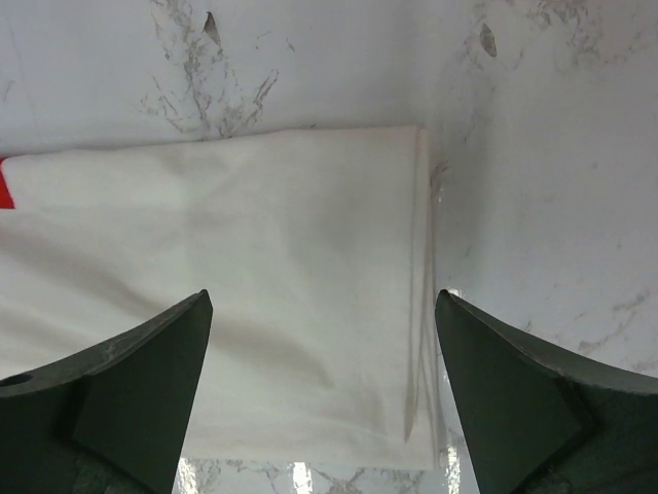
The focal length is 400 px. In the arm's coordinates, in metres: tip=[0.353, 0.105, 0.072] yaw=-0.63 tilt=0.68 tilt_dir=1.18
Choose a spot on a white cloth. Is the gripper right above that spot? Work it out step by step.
White cloth: at (300, 226)
Spot straight below the gripper: (345, 264)
Gap right in the picture ≈ -0.023 m
Gap up in the picture ≈ 0.019 m
Picture right, in the arm's axes = (cos(yaw), sin(yaw)) = (cos(-0.63), sin(-0.63)) = (0.808, -0.589)
Picture up, in the arm's axes = (-sin(yaw), cos(yaw)) = (0.589, 0.808)
Move = gap right × picture right + gap up × picture up = -0.023 × (0.808, -0.589) + 0.019 × (0.589, 0.808) = (-0.007, 0.029) m
New position = tip + move = (0.353, 0.105) + (-0.007, 0.029) = (0.346, 0.134) m
Length of the move = √((-0.007)² + 0.029²) = 0.030 m
Lined up (within 0.02 m)? 0.030 ≥ 0.02, so no
